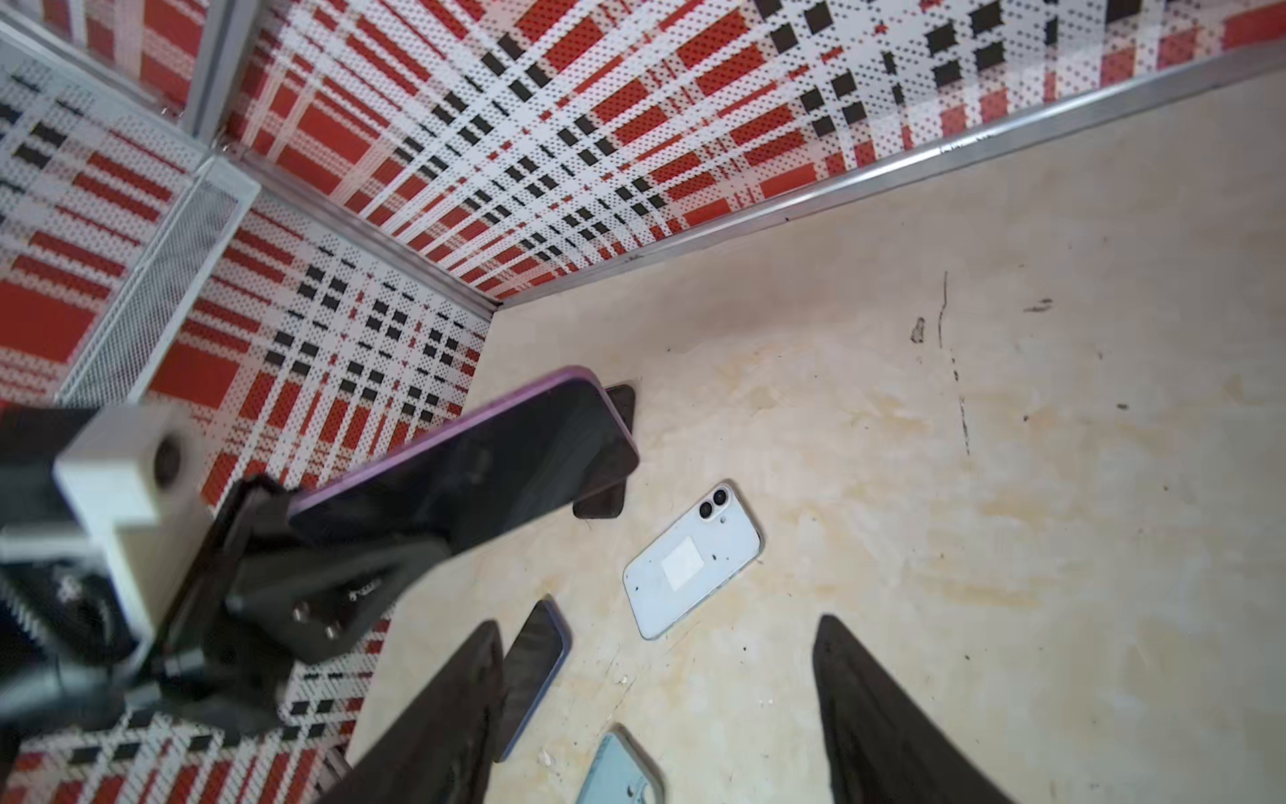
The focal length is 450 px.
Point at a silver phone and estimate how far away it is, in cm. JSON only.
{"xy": [712, 543], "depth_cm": 40.7}
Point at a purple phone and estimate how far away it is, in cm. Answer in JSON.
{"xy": [538, 450], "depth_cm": 19.8}
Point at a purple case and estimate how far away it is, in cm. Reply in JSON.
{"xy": [573, 372], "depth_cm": 18.1}
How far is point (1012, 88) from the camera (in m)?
0.394
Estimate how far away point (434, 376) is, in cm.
85.5
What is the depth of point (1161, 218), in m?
0.296
